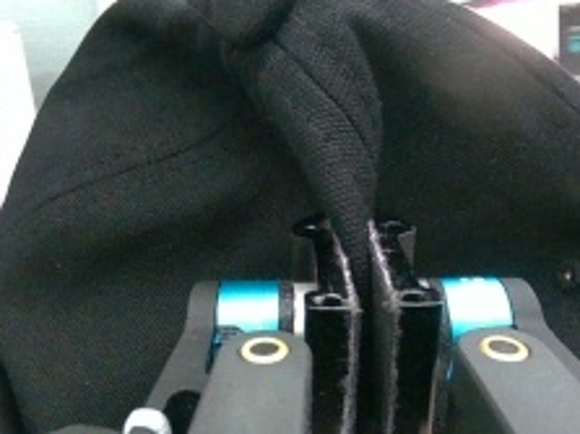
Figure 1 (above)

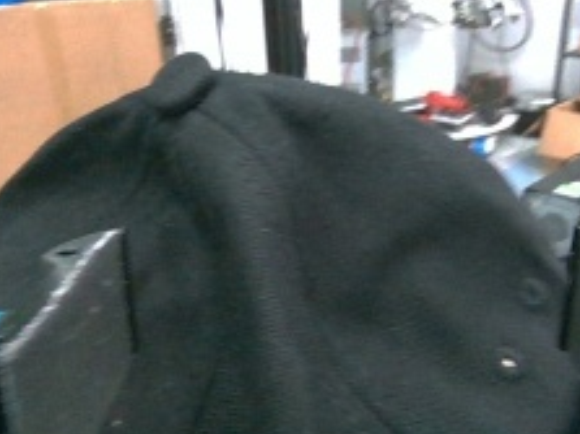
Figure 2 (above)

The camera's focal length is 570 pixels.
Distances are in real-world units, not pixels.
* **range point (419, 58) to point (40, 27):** 190.1 centimetres
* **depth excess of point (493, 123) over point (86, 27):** 122.5 centimetres
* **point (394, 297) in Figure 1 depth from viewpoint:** 8.2 centimetres
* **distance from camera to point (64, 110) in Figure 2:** 175.9 centimetres
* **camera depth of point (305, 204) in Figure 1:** 11.9 centimetres
